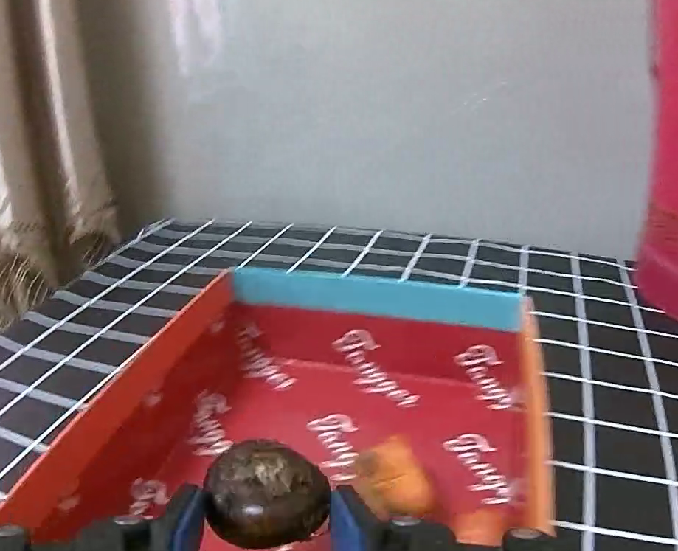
Prompt: How much distance separates the camera from the spot at (380, 320)? A rough figure will do.
Response: 11 in

Prompt: Taking 40 in as the threshold, is the spot at (342, 214) beyond it from the camera? Write 1 for yes and 0 for no.
Response: 0

Prompt: does the spot at (363, 188) sit closer to the lens than the spot at (333, 369) does
Write 1 for yes and 0 for no.
Response: 0

Prompt: What distance separates the spot at (236, 247) from the camera? A rough figure will do.
Response: 20 in

